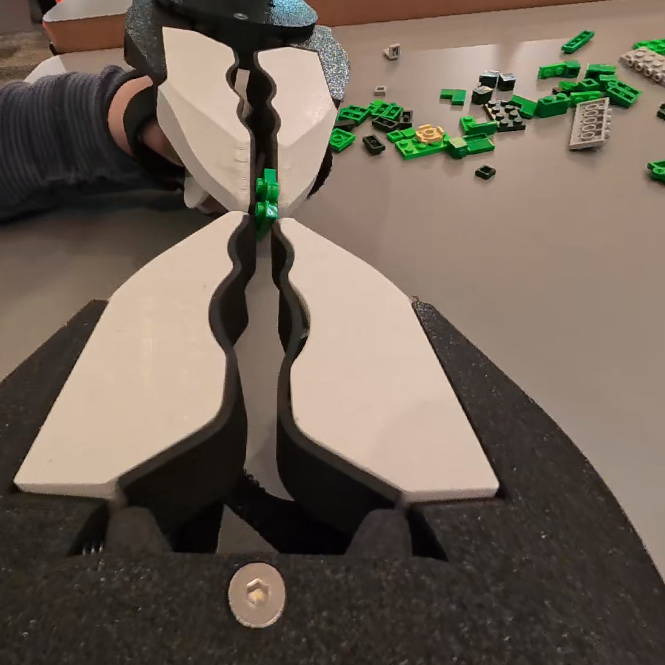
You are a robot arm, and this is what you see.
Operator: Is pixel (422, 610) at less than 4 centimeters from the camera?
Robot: No
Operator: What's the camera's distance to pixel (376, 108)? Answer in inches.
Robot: Approximately 12.5 inches
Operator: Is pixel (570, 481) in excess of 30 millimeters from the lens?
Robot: Yes
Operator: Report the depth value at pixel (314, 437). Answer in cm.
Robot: Approximately 7.3 centimeters
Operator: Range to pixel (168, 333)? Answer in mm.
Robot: Approximately 84 millimeters
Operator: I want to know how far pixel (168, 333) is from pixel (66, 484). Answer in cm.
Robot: Approximately 3.0 centimeters
